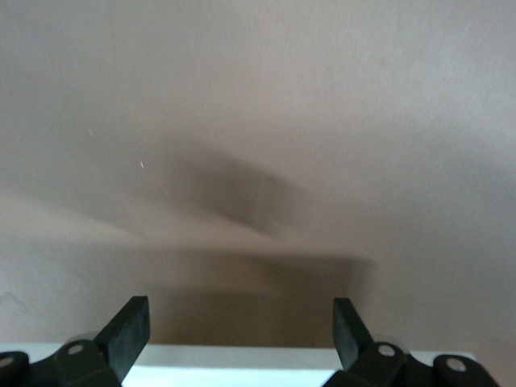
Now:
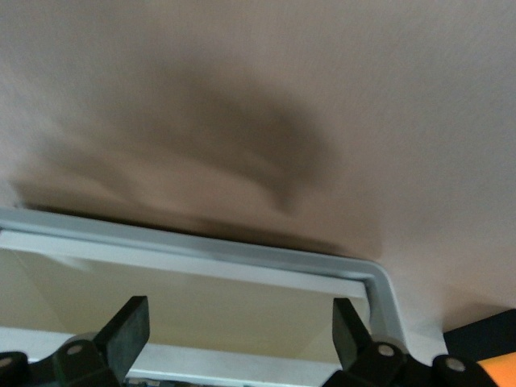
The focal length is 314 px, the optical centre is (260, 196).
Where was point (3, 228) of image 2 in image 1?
out of view
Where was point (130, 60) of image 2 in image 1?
[195, 285]
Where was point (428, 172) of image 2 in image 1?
[384, 320]
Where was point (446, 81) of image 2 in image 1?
[371, 273]
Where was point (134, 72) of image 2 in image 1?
[197, 290]
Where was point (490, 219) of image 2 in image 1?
[443, 344]
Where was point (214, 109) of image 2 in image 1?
[243, 302]
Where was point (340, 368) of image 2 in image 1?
on the gripper
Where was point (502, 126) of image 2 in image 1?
[415, 290]
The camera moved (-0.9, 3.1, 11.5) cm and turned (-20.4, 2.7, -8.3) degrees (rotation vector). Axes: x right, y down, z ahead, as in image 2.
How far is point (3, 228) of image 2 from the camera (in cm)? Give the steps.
In image 1: out of view, so can't triangulate
Estimated depth ≈ 19.7 cm
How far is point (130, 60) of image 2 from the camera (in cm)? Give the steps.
In image 1: (195, 285)
Lens distortion: small
With the camera's turn undone = (195, 285) rotated by (20.4, -2.7, 8.3) degrees = (178, 160)
Disparity in y = 160 − 60 = 100 px
Pixels from centre = 160 − 196 = -36 px
Depth = (focal length × move down − pixels from centre × move ahead) ÷ disparity = (314 × 3.1 − (-36) × 11.5) ÷ 100 = (973.4 − (-414)) ÷ 100 = 1387.4 ÷ 100 = 13.9 cm
